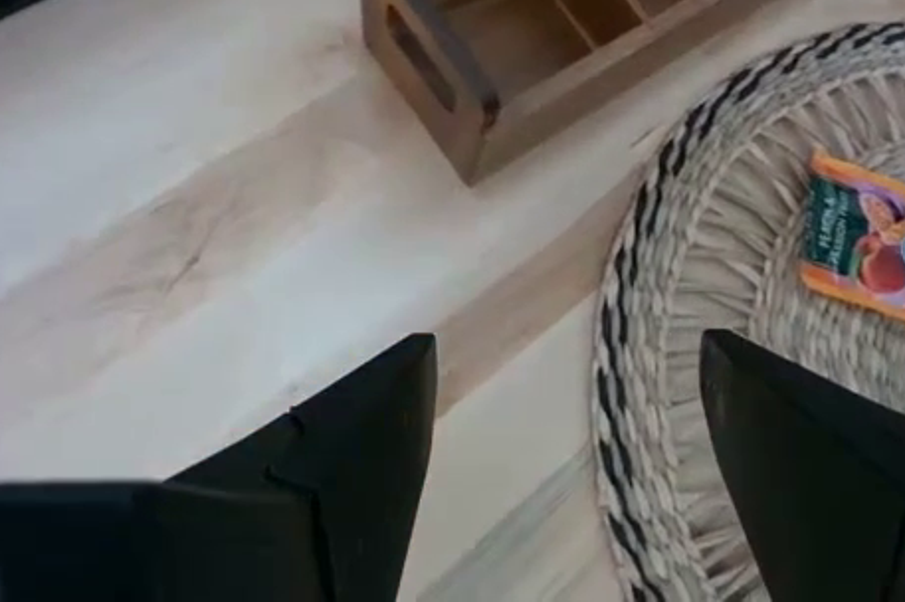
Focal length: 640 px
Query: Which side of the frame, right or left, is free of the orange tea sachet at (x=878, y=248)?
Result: Left
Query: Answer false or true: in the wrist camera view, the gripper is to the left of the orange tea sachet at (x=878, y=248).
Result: True
